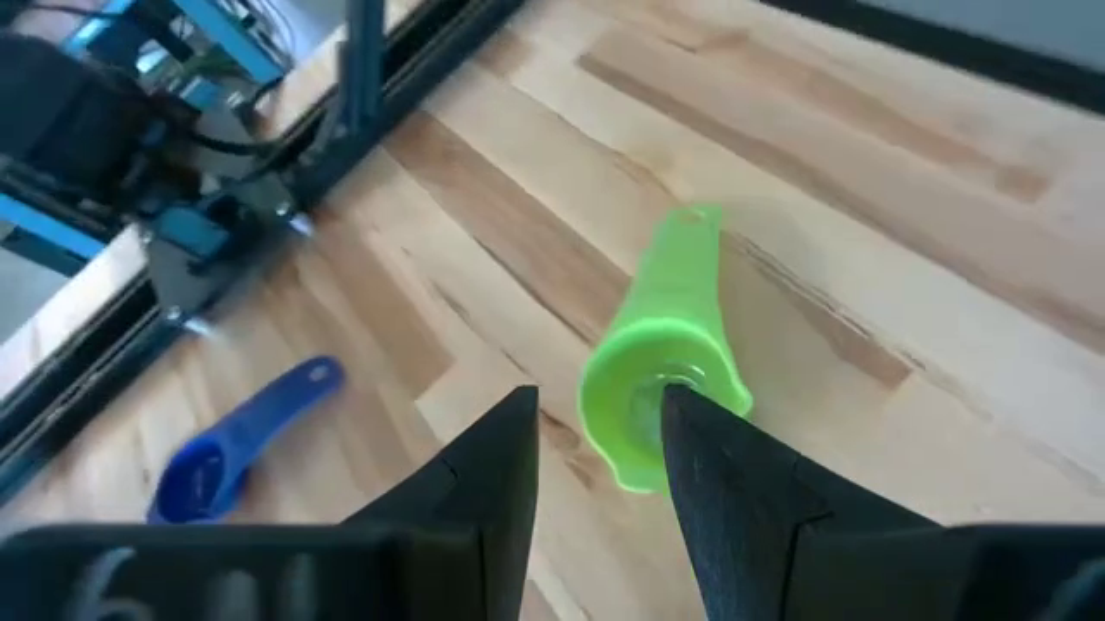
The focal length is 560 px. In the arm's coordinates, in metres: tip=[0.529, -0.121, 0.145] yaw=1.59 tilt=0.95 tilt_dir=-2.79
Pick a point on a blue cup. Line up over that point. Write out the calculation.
Blue cup: pixel (244, 464)
Going straight down, the gripper lands at: (735, 528)
Offset right in the image ~ -0.261 m
Offset up in the image ~ 0.048 m
Image right, in the arm's axes = (cos(yaw), sin(yaw)) = (cos(1.59), sin(1.59)) = (-0.019, 1.000)
Image up, in the arm's axes = (-sin(yaw), cos(yaw)) = (-1.000, -0.019)
Move = offset right * image right + offset up * image up = -0.261 * (-0.019, 1.000) + 0.048 * (-1.000, -0.019) = (-0.043, -0.262) m
New position = tip + move = (0.529, -0.121) + (-0.043, -0.262) = (0.486, -0.383) m
Length of the move = sqrt((-0.043)**2 + (-0.262)**2) = 0.266 m
Already lined up (within 0.02 m)? 0.266 >= 0.02, so no
